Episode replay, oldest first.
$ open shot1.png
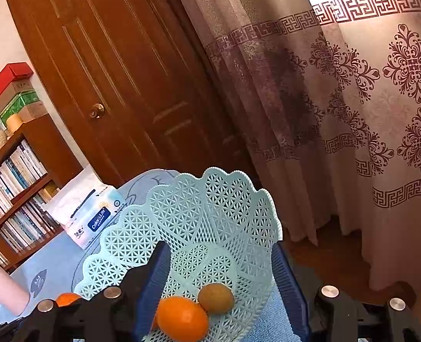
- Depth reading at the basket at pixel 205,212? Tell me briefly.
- About 26.0 cm.
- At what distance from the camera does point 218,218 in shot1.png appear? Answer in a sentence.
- Point 218,218 in shot1.png sits about 24.9 cm away.
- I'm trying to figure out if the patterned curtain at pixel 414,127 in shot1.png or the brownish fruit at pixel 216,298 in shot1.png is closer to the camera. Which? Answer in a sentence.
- That's the brownish fruit.
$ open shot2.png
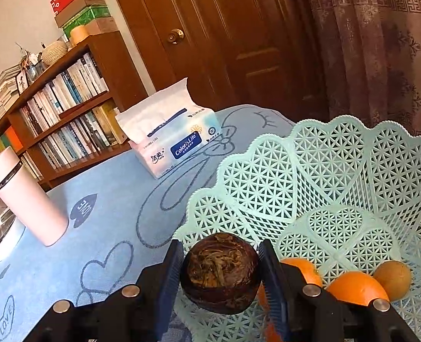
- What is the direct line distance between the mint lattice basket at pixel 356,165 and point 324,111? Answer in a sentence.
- That's roughly 98.4 cm.
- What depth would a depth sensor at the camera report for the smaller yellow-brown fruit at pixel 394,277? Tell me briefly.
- Estimated at 10.0 cm.
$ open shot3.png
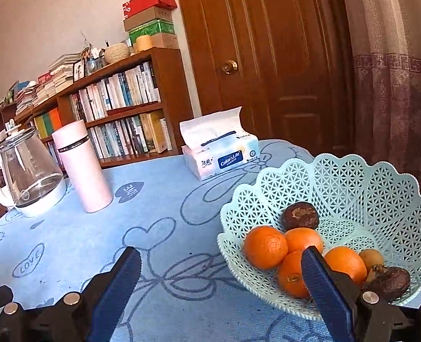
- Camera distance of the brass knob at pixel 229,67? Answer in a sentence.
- That's 107.6 cm.
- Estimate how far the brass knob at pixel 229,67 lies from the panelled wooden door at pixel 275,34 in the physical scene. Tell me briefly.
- Around 28.4 cm, point to point.
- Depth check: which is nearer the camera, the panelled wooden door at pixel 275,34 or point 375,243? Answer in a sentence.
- Point 375,243 sits closer.
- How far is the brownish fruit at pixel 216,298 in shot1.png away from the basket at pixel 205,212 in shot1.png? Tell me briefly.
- Around 11.0 cm, point to point.
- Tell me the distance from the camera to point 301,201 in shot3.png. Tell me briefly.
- Close to 27.4 cm.
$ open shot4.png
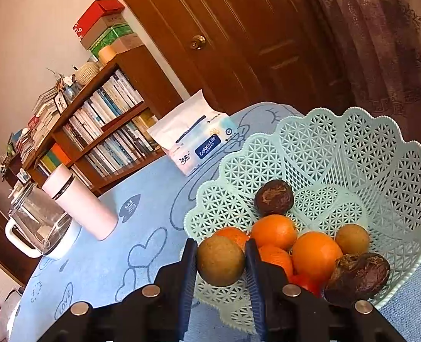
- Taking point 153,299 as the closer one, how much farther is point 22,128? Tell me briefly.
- About 162.9 cm further away.
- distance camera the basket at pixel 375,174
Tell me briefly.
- Maybe 17.6 cm.
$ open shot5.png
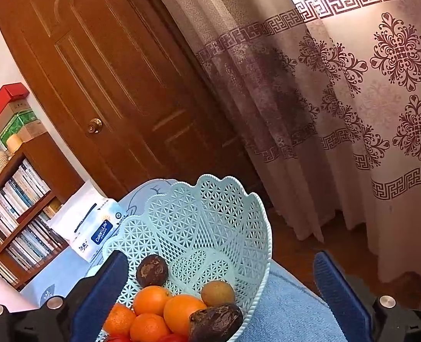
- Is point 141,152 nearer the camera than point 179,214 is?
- no
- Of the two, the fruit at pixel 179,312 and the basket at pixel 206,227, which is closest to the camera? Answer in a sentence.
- The fruit is closest.
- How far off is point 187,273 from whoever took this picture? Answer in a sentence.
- I'd estimate 23.4 cm.
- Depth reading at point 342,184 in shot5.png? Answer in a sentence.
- Point 342,184 in shot5.png sits about 75.2 cm away.
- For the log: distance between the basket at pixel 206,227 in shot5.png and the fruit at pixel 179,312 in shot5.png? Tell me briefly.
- About 11.3 cm.
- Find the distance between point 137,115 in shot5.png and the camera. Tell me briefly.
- Looks like 109.2 cm.
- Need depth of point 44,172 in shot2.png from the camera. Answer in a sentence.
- It's about 126.0 cm away.
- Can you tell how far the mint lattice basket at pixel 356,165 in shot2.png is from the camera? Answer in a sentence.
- The depth is 18.3 cm.
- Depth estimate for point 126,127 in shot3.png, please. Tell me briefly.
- Around 126.5 cm.
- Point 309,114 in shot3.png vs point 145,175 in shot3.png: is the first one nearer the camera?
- no
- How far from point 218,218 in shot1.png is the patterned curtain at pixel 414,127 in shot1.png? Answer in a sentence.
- It comes to 41.5 cm.
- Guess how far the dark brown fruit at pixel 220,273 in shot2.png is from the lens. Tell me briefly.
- About 10.0 cm.
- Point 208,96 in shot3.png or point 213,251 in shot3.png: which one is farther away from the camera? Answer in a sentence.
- I think point 208,96 in shot3.png.
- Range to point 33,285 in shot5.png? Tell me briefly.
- About 42.5 cm.
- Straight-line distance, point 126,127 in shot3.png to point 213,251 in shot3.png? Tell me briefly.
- Close to 116.7 cm.
